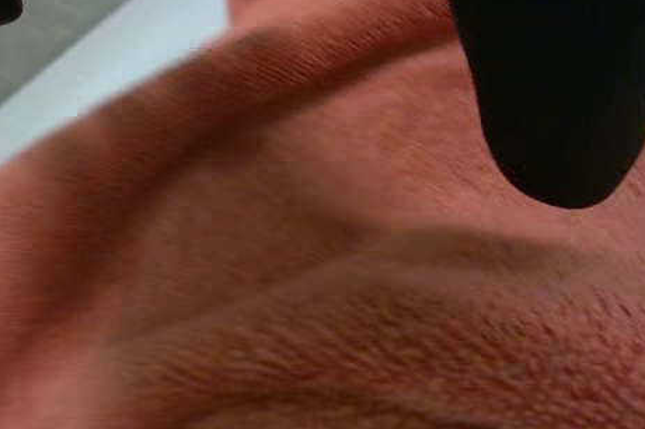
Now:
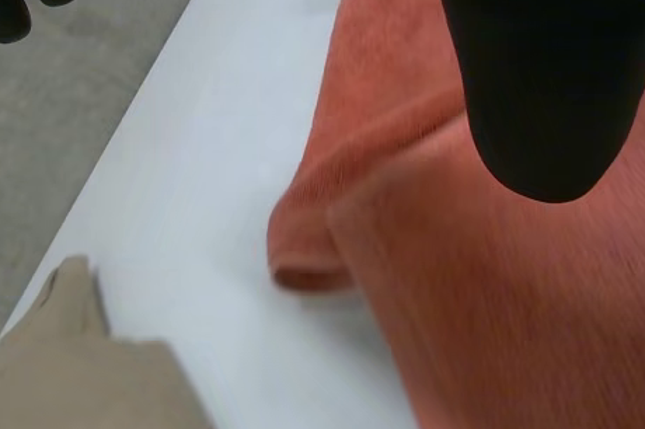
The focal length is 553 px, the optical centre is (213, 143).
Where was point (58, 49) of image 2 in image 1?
out of view
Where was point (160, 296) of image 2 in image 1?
out of view
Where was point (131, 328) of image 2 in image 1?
out of view
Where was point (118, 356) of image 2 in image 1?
out of view
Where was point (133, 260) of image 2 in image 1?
out of view
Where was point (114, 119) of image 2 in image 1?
out of view
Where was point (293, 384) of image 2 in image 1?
out of view
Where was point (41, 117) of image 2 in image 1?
out of view
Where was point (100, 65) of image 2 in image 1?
out of view
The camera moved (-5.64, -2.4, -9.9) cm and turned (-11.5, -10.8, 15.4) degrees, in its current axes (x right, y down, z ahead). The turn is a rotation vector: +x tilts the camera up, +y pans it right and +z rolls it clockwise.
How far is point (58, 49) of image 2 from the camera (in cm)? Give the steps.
Same point in image 1: out of view, so can't triangulate
Depth by eye: about 68.7 cm
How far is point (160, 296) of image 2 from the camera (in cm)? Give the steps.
Same point in image 1: out of view, so can't triangulate
Depth by eye: about 43.7 cm
